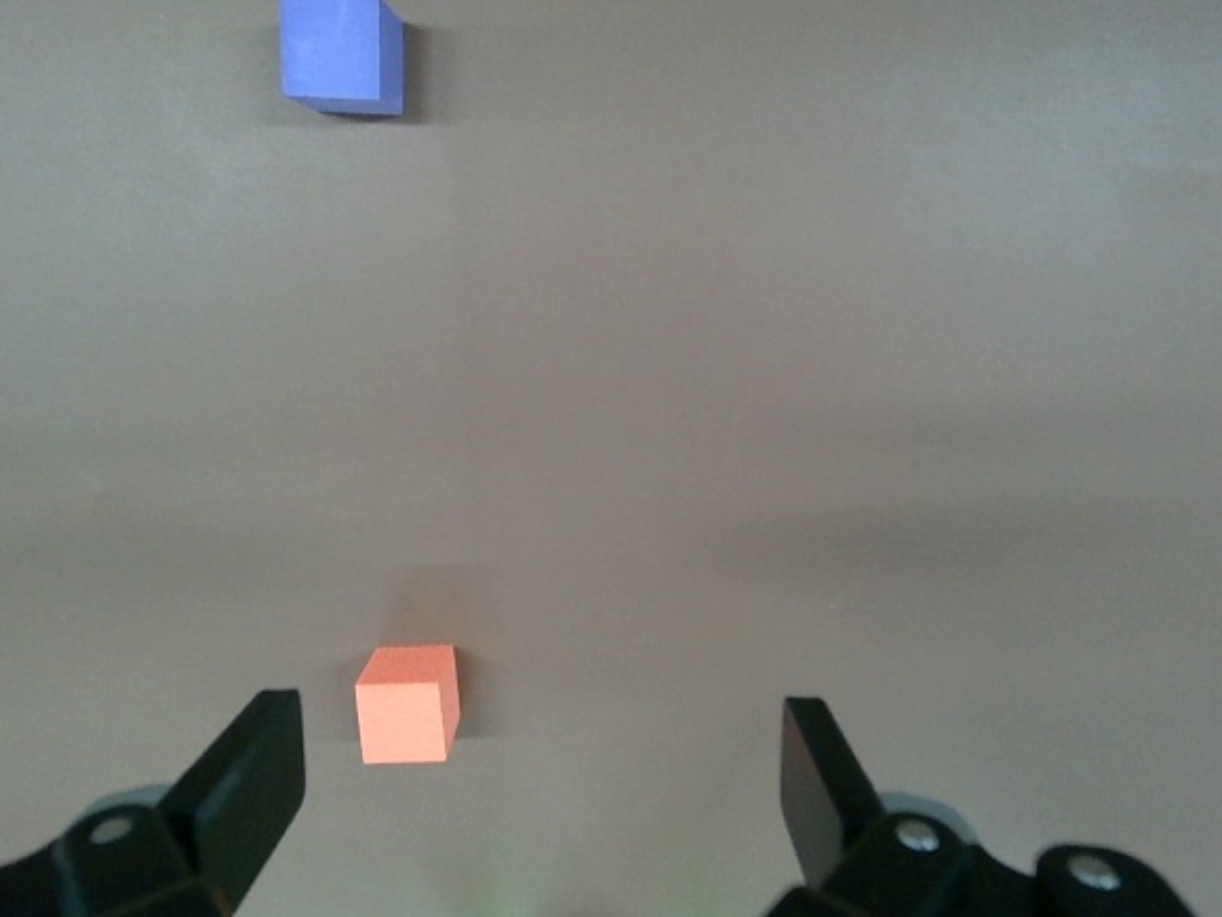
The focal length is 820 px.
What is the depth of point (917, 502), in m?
0.611
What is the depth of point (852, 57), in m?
0.545
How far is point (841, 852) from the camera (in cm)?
11.5
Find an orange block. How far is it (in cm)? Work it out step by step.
Position in the image: (409, 711)
Edges: (407, 648), (407, 762)
Span in pixels = 762 - 648 = 114 px
Real span ≈ 8.0 cm
Depth = focal length × real span / span in pixels = 820 × 8.0 / 114 = 57.5 cm
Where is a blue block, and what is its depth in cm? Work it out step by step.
Position in the image: (338, 36)
Edges: (281, 52), (401, 52)
Span in pixels = 401 - 281 = 120 px
Real span ≈ 7.2 cm
Depth = focal length × real span / span in pixels = 820 × 7.2 / 120 = 49.2 cm
